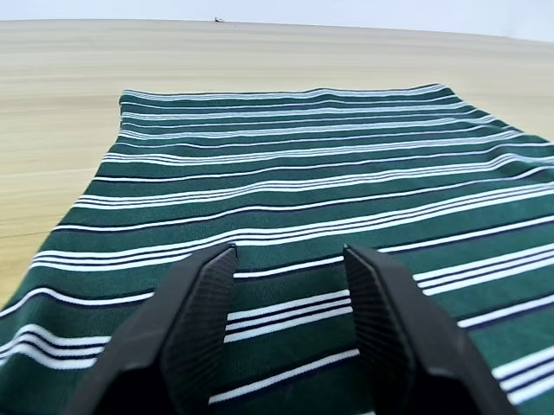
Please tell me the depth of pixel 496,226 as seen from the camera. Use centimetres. around 14.5 centimetres
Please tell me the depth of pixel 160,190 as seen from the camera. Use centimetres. around 15.2 centimetres
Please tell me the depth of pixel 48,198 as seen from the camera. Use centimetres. around 13.9 centimetres
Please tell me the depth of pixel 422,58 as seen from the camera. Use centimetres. around 38.3 centimetres
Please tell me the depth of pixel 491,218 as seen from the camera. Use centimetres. around 14.9 centimetres
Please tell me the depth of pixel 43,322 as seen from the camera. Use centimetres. around 9.4 centimetres
